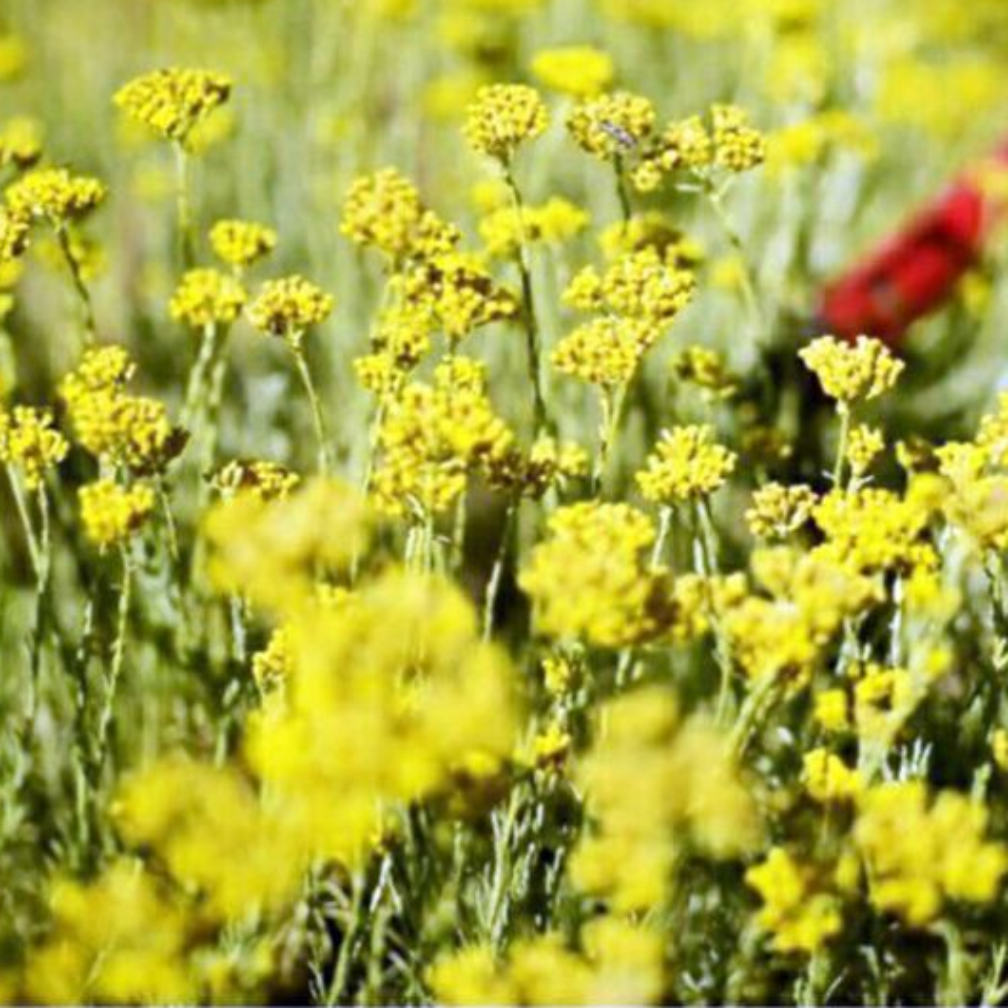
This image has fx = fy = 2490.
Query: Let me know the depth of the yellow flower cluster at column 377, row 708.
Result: 44.7 cm
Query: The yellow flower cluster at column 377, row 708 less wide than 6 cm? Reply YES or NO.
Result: YES
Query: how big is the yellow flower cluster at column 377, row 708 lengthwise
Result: 6.4 cm
